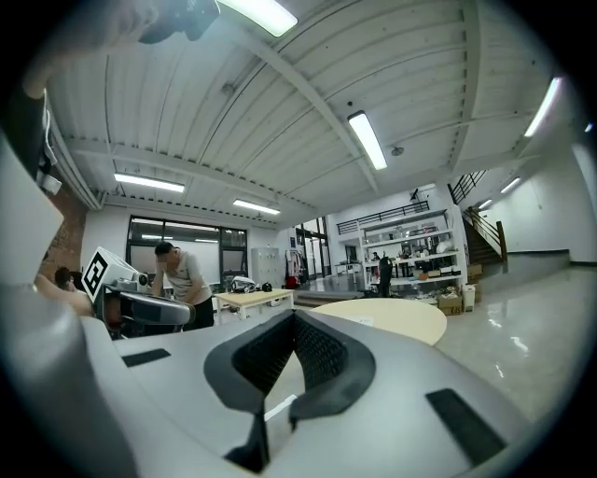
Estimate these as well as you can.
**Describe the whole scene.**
This is a wide fisheye view of a large indoor workshop, with a gripper in the foreground. A person leans over some equipment on the left, while tables, loaded shelves and a staircase can be seen further back. Long lights run along the ribbed ceiling.

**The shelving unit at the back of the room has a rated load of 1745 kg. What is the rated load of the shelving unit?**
The shelving unit's rated load is 1745 kg.

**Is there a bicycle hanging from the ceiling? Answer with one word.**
No

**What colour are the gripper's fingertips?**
The gripper's fingertips are black.

**Which is closer to the camera if you compare the spot at <242, 308> and the table located at <407, 319>? Reply in plain English.**
The table located at <407, 319> is closer.

